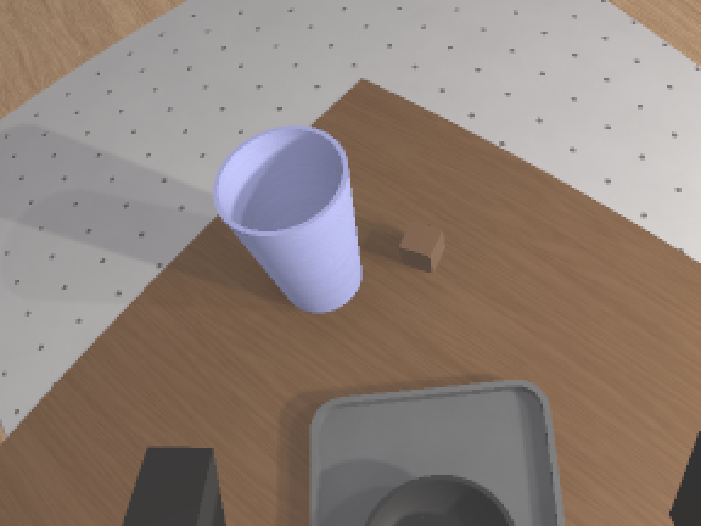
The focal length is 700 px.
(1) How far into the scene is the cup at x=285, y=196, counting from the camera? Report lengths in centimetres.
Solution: That's 43.7 cm.
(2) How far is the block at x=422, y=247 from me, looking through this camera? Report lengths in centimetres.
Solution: Approximately 44.2 cm.
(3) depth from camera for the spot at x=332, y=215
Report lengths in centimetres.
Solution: 36.6 cm.
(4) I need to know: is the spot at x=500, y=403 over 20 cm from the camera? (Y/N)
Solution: Y.
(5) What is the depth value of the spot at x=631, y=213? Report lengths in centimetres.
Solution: Close to 45.3 cm.
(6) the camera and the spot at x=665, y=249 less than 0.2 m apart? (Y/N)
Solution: N.
